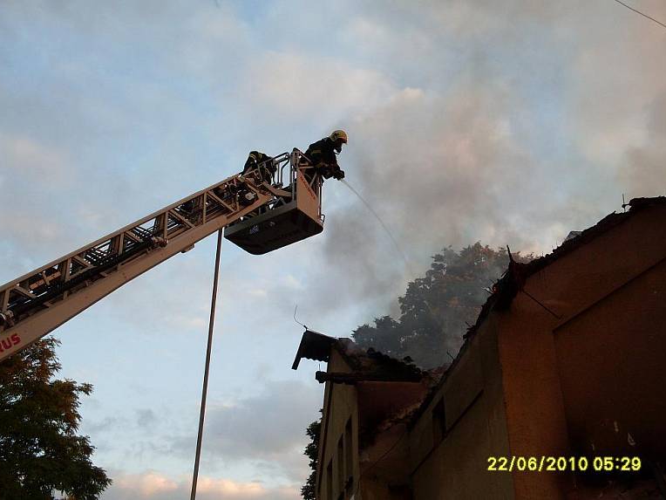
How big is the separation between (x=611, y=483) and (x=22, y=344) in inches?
265

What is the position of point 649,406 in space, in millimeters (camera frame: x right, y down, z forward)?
(3606, 1776, 7424)

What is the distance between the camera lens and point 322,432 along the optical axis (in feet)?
57.5

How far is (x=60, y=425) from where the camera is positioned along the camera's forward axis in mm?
17848

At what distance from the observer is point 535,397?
25.3ft

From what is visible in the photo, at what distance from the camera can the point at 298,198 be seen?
11.2m

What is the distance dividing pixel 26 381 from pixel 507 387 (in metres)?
14.4

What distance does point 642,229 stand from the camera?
8.21m

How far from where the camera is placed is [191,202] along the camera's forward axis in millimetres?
10076

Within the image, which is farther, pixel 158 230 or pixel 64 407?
pixel 64 407

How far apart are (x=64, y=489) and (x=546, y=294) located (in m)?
14.6

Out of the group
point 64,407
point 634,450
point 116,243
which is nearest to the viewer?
point 634,450

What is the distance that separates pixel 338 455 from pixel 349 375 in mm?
3201

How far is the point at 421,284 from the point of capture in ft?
116

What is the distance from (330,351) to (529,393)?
899 cm

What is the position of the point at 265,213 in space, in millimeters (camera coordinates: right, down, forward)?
(-1154, -625, 11159)

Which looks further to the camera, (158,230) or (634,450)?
(158,230)

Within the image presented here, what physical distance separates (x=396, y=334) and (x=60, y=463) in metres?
19.2

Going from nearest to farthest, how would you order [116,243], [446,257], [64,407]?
[116,243]
[64,407]
[446,257]

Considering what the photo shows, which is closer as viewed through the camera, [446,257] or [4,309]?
[4,309]

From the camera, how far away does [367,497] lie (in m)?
11.4

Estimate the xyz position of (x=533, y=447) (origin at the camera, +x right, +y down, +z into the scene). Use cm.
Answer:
(228, 224, 743)

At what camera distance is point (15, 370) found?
17.7 m
